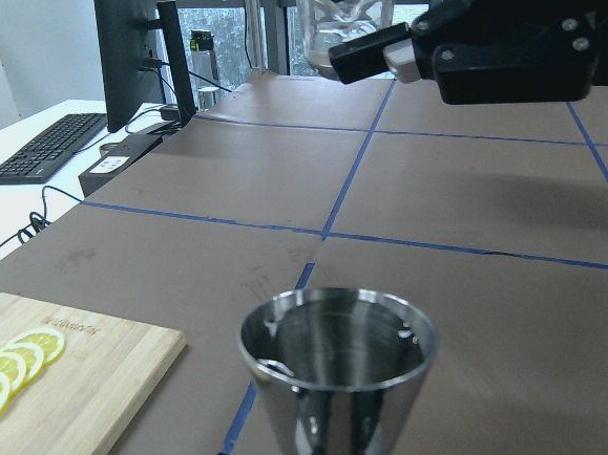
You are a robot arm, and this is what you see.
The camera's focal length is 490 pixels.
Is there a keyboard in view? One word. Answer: Yes
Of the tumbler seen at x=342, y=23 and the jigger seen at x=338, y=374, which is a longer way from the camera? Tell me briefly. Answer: the tumbler
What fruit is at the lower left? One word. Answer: Lemon
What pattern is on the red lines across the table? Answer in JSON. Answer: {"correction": "The lines on the table are blue, not red, and they form a grid."}
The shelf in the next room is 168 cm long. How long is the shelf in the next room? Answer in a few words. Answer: 168 cm long
